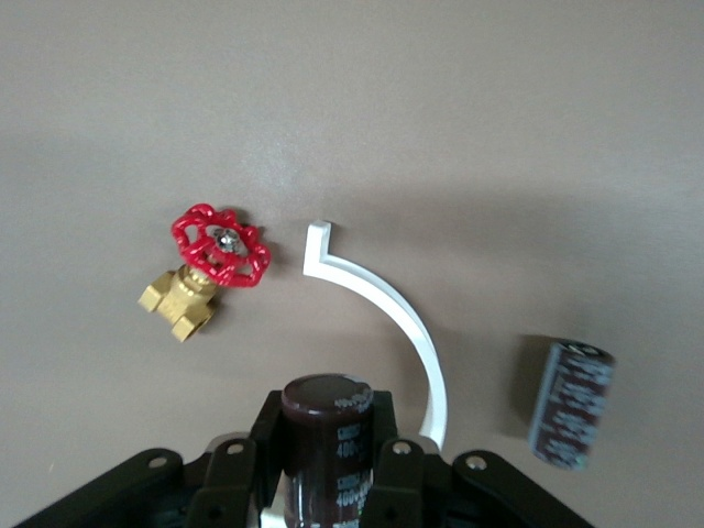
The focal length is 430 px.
depth from camera for the surface at (68, 271)
Measure in centimetres.
=> 25.9
Where in the image do you see a capacitor, and how far from the camera (in centimetres)?
=> (327, 440), 12.9 centimeters
What distance separates the surface at (73, 485) from the camera in centimetres?
=> 28.7
